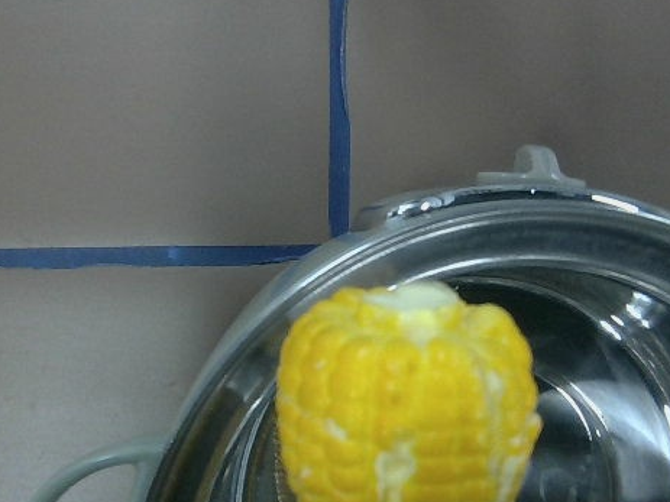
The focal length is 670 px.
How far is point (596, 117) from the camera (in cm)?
33.1
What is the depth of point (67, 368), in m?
0.320
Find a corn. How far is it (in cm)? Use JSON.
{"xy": [408, 421], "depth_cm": 12.2}
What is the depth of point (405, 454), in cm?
12.2
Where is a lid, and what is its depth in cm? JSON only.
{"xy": [611, 501], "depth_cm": 27.1}
